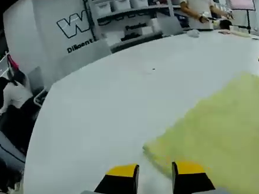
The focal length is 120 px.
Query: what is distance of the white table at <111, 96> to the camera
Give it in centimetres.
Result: Approximately 33.9 cm.
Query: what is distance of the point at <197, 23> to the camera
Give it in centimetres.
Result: Approximately 113.0 cm.
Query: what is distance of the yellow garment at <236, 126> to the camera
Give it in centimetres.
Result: Approximately 13.8 cm.
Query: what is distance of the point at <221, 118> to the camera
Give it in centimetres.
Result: Approximately 16.2 cm.
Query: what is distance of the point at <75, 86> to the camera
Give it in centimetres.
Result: Approximately 52.5 cm.
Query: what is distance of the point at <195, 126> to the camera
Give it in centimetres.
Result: Approximately 17.1 cm.
